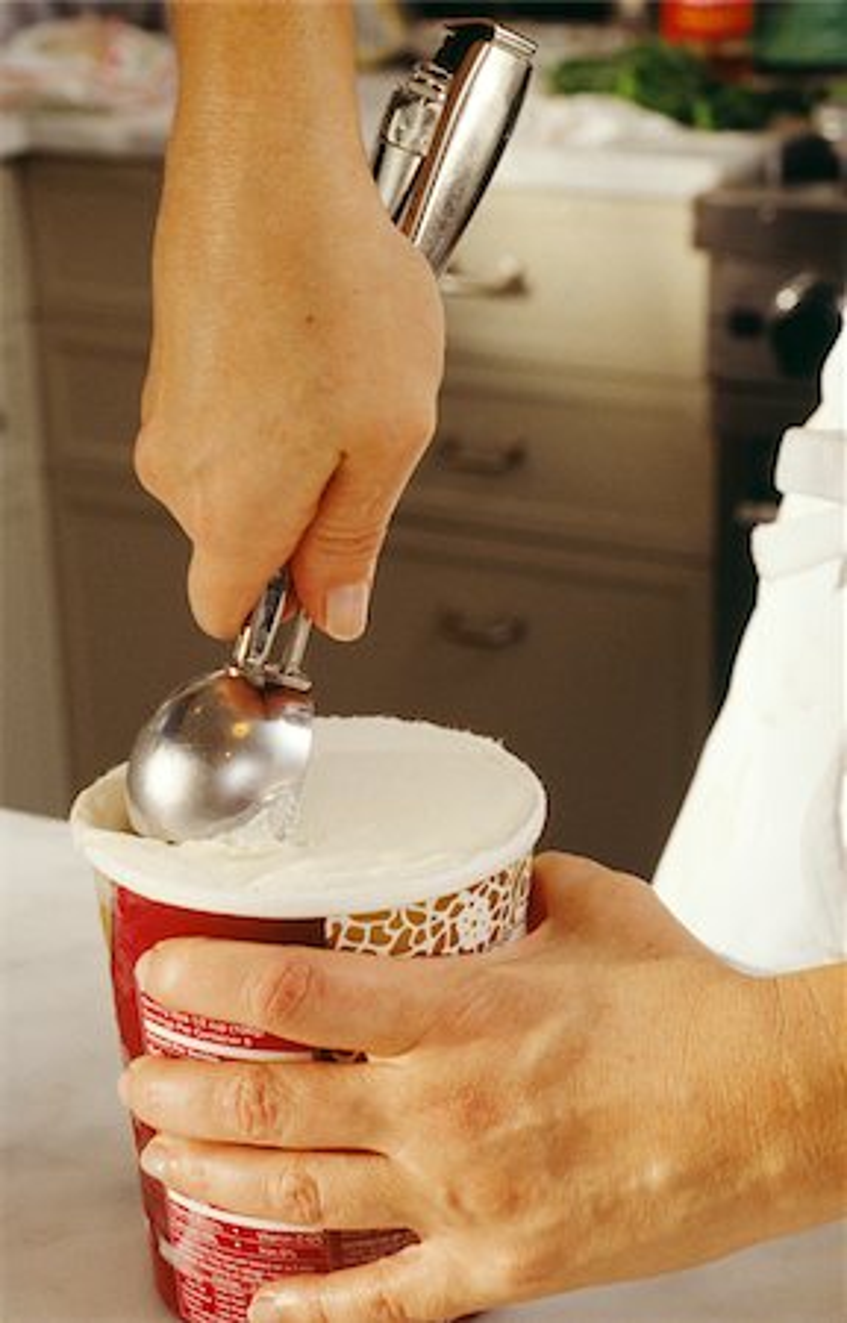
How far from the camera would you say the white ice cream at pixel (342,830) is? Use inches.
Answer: In this image, the depth of the white ice cream at pixel (342,830) is roughly 30.0 inches.
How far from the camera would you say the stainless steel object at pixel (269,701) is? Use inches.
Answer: In this image, the depth of the stainless steel object at pixel (269,701) is roughly 30.3 inches.
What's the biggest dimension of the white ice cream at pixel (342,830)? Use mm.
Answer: The object referred to as the white ice cream at pixel (342,830) is roughly 101 millimeters long.
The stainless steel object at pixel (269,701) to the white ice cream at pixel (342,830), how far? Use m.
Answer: Between the stainless steel object at pixel (269,701) and the white ice cream at pixel (342,830), the distance is 0.034 meters.
